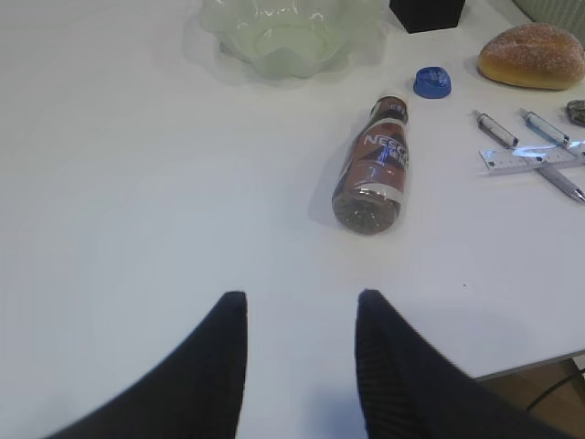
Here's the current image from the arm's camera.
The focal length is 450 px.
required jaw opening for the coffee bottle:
52 mm
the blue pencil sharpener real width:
40 mm
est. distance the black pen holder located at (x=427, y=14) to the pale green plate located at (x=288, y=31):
181 mm
